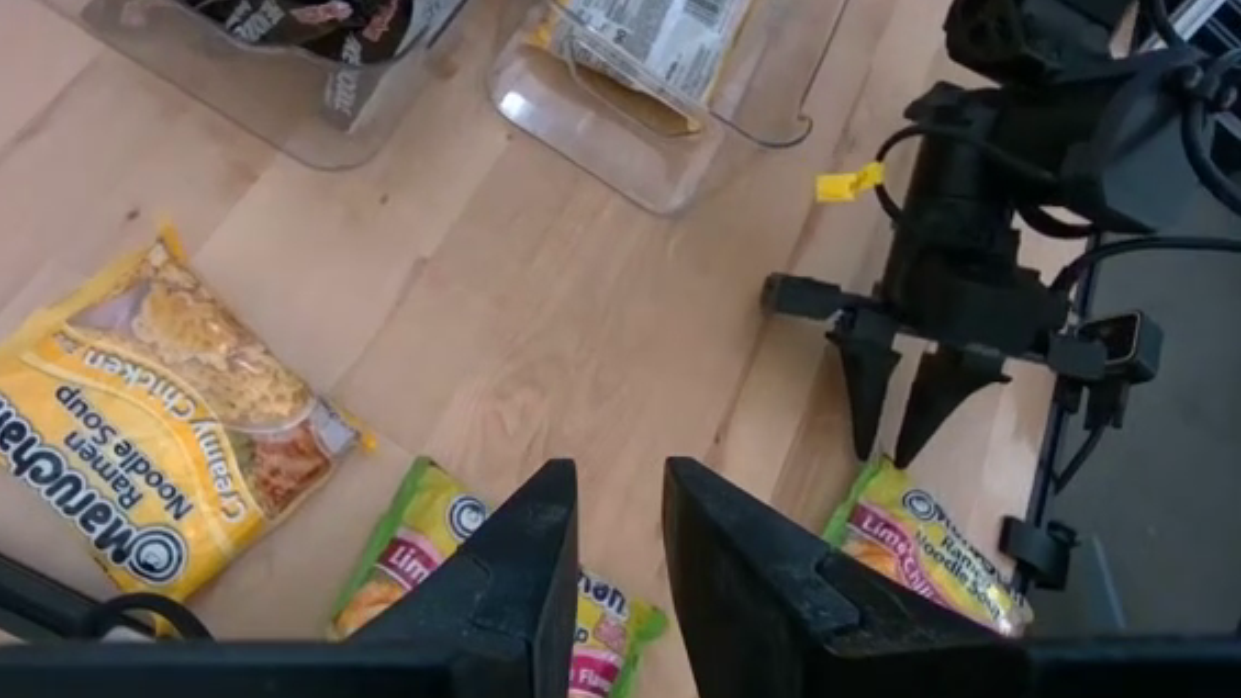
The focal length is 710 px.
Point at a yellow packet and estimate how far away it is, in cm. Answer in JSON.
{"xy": [137, 409], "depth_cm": 28.3}
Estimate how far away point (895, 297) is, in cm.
39.9
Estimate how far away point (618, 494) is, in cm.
38.0
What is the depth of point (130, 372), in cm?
28.5
